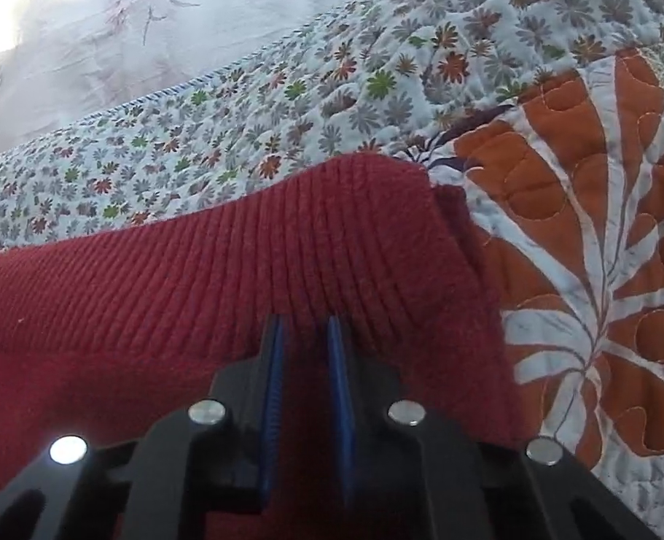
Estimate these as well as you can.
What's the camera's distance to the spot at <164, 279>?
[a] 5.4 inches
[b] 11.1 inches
a
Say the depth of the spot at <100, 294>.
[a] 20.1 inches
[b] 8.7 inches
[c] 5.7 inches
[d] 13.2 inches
c
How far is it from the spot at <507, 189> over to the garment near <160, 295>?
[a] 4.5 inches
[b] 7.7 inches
a
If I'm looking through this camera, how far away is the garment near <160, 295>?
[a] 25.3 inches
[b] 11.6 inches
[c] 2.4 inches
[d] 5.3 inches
d
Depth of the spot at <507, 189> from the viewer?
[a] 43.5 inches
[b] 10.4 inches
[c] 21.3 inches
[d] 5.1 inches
d
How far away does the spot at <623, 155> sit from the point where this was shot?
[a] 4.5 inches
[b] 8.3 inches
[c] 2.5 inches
a
